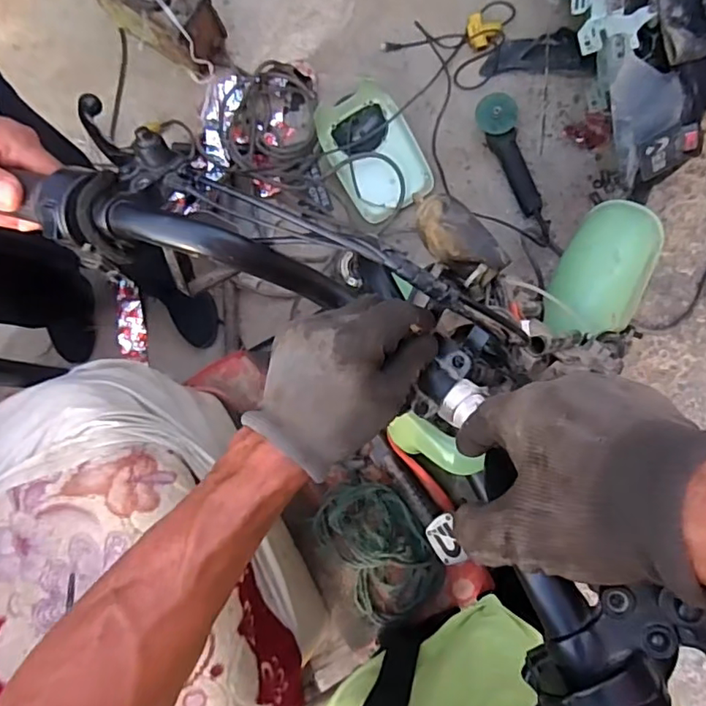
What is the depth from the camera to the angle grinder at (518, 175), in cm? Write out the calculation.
Edges: (507, 94), (546, 242)
Real span across the line of sight ≈ 38.1 cm
Span in pixels = √((546 − 507)² + (242 − 94)²) = 153 px
Focal length ≈ 570 px
Distance = focal length × real span / span in pixels = 570 × 38.1 / 153 = 141.9 cm
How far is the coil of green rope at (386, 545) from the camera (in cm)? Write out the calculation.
Edges: (336, 485), (415, 611)
Real span across the line of sight ≈ 25.8 cm
Span in pixels = √((415 − 336)² + (611 − 485)²) = 149 px
Distance = focal length × real span / span in pixels = 570 × 25.8 / 149 = 98.7 cm
